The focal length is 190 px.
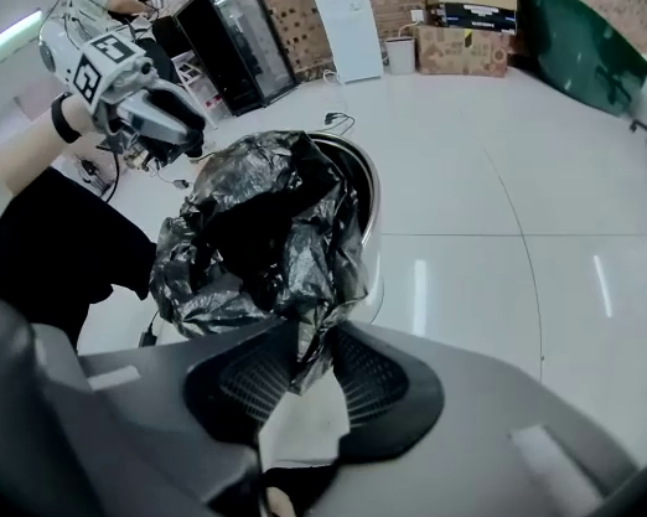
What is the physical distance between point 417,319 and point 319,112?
3.531ft

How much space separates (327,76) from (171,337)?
6.431ft

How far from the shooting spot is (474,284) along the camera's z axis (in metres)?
0.341

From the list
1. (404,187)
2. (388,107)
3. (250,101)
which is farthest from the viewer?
(250,101)

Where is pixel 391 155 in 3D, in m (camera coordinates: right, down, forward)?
(0.234, -0.344, 0.554)

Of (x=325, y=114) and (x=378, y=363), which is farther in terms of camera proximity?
(x=325, y=114)

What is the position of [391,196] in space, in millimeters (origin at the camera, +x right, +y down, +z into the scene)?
(192, -171, 489)

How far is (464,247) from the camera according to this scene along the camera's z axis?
375 millimetres

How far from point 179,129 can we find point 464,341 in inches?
22.48

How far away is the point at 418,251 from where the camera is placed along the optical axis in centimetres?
40.9

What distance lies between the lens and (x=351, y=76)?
893 mm

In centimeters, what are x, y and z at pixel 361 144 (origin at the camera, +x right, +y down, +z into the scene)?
(14.8, -43.0, 62.0)

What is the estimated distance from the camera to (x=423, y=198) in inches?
17.92

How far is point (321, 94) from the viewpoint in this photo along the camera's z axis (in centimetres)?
97.3

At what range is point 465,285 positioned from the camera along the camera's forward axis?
34.7 cm

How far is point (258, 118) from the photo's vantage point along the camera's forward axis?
1084 millimetres

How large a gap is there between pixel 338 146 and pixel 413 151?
0.530 meters

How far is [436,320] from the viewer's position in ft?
1.123

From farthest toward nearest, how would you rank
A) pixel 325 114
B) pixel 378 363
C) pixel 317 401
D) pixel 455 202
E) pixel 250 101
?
pixel 250 101 → pixel 325 114 → pixel 455 202 → pixel 317 401 → pixel 378 363

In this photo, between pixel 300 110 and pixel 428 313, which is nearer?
pixel 428 313

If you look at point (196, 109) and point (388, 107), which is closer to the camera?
point (196, 109)

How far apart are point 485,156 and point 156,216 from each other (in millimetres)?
1632

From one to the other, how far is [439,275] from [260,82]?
68.10 inches
